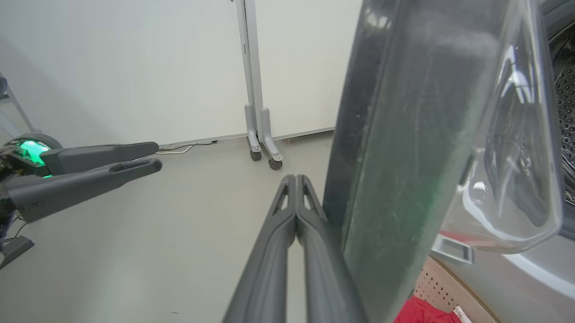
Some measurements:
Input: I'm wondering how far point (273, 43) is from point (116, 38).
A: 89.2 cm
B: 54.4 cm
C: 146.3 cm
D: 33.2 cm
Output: B
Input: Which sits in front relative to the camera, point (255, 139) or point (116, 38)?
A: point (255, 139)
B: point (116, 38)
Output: B
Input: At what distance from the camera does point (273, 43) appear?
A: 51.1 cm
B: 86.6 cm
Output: B
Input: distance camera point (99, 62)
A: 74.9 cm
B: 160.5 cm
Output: A
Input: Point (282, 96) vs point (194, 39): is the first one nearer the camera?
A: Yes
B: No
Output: B
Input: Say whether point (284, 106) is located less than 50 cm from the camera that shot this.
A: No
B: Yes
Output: A
